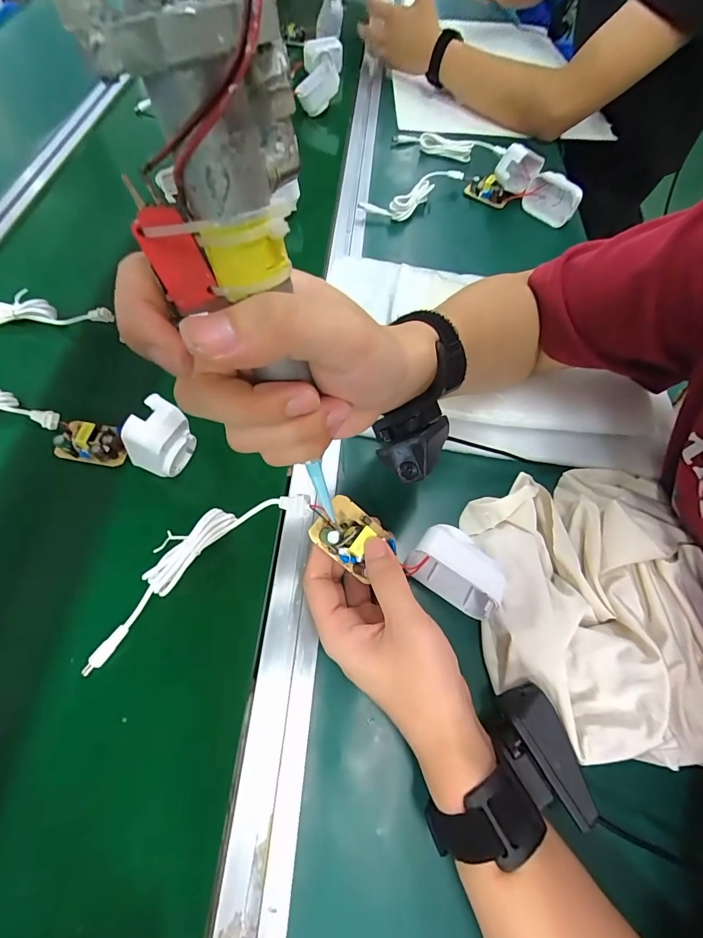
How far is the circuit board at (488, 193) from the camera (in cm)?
55.1
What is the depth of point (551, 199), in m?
0.517
